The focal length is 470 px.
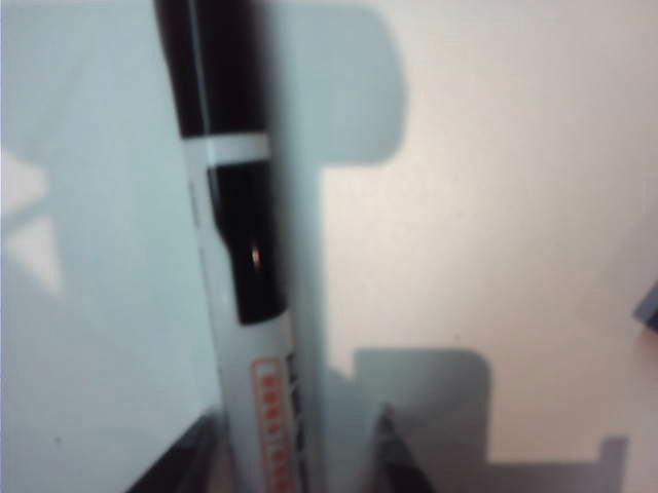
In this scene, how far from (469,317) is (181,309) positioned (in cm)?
6.0

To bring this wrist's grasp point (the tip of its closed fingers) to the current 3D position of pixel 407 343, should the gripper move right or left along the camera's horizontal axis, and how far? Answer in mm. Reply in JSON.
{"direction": "right", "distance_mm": 24}

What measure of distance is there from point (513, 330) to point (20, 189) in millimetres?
103

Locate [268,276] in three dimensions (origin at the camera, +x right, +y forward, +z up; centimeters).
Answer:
(-1.2, 8.0, -0.5)

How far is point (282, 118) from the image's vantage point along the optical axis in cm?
8.9

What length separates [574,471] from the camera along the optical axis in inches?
4.17

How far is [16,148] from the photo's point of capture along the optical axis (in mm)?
89

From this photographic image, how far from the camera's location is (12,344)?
99 mm

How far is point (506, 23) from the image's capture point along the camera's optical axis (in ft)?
0.279

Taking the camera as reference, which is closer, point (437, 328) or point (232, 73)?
point (232, 73)

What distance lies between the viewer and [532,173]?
91 millimetres

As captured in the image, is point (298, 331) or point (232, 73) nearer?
point (232, 73)

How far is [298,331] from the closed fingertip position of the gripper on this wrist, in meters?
0.021

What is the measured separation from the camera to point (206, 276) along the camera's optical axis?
0.080m

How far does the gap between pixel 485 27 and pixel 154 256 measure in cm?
7.7

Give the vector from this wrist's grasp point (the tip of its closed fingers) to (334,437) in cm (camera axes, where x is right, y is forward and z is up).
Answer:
(0.9, 0.9, -0.4)

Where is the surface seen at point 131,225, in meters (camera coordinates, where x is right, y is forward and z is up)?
(-0.041, 0.093, 0.004)

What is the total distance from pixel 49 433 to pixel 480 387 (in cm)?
9.5

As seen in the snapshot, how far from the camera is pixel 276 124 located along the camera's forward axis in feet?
0.291

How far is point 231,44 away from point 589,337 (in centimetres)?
9.0

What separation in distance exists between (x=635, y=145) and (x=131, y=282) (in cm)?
10.3

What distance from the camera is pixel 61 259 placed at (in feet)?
0.310

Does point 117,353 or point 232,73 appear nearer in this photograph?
point 232,73

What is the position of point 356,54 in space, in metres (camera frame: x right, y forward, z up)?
(0.003, 0.086, 0.036)
